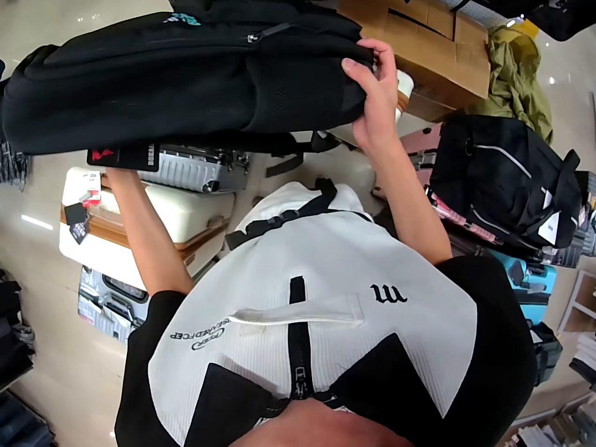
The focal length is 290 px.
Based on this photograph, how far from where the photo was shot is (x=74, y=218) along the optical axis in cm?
73.9

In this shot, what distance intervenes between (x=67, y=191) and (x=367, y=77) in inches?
37.42

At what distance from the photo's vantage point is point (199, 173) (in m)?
0.836

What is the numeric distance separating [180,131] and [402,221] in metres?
0.301

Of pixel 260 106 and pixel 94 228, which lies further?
pixel 94 228

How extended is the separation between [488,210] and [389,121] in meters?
0.509

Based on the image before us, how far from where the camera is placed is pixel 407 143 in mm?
1042

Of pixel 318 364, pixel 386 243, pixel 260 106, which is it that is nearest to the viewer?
pixel 318 364

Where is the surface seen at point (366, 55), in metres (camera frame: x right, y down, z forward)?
(0.091, -0.201, 0.303)

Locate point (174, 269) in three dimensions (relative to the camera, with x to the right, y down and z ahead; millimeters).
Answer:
(-177, 68, 388)

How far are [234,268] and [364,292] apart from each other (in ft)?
0.595

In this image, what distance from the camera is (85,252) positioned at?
77.6cm

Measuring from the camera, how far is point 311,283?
28.5 centimetres

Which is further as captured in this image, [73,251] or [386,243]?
[73,251]

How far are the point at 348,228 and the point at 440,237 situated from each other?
141 millimetres

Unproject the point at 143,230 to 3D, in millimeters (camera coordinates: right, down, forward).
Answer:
(-215, 10, 364)

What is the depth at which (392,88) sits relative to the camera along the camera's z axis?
1.007 feet

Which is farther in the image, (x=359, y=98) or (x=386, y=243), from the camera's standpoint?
(x=386, y=243)

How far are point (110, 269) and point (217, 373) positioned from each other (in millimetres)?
818

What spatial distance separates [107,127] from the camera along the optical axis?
22.1 cm

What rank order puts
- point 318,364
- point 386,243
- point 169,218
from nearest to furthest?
point 318,364 → point 386,243 → point 169,218

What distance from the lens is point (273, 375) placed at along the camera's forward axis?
194mm

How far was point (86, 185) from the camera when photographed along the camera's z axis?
71.9cm
